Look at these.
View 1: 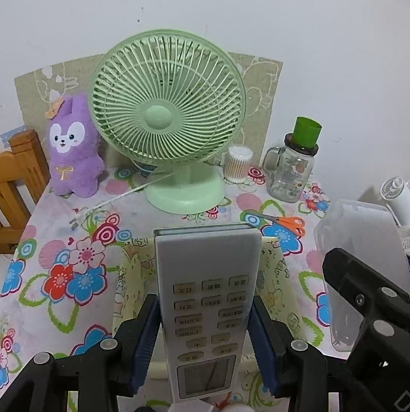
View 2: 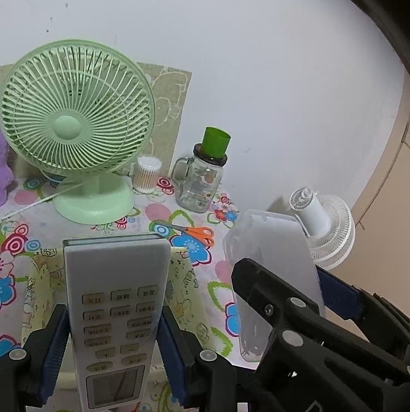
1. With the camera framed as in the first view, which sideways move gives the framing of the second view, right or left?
Right.
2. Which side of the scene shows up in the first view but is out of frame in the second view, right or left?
Left.
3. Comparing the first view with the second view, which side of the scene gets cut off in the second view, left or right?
Left.
